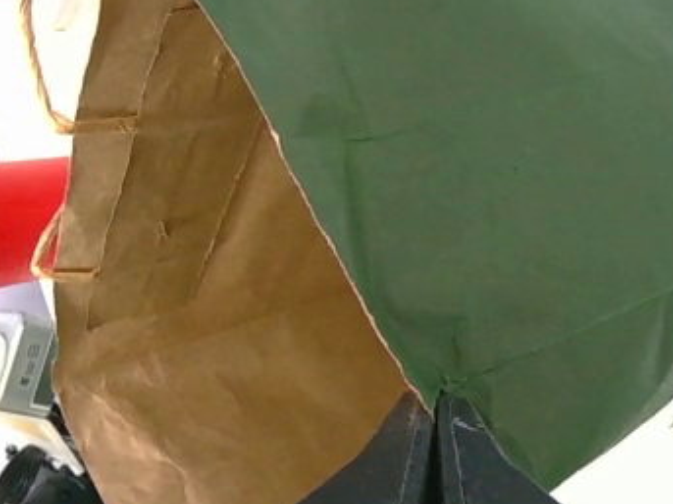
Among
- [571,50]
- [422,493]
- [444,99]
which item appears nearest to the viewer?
[422,493]

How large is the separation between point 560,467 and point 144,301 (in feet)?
0.545

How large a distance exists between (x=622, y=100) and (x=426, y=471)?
123 millimetres

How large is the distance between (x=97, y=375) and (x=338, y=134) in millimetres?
161

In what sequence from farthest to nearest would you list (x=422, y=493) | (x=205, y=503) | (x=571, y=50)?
(x=205, y=503) > (x=571, y=50) > (x=422, y=493)

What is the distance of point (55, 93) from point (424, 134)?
71.5 centimetres

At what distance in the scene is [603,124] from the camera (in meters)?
0.178

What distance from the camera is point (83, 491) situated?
35.9 centimetres

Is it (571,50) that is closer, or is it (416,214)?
(416,214)

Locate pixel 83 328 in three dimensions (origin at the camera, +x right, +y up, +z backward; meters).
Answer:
(-0.082, -0.026, -0.266)

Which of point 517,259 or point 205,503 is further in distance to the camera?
point 205,503

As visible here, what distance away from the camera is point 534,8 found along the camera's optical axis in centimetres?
18.5

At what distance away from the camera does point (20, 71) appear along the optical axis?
84.9cm

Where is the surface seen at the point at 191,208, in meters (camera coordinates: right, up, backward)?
(-0.045, 0.013, -0.253)

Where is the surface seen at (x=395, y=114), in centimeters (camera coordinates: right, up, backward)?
(1.2, 2.7, -15.4)

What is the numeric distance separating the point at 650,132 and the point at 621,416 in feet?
0.236

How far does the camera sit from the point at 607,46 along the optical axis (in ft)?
0.632

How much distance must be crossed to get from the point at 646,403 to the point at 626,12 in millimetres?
106

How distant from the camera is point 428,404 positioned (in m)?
0.128

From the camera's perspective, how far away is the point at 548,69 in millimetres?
178

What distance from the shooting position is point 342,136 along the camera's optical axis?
0.479 ft

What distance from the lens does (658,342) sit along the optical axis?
0.544 feet

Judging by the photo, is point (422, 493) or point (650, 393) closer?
point (422, 493)
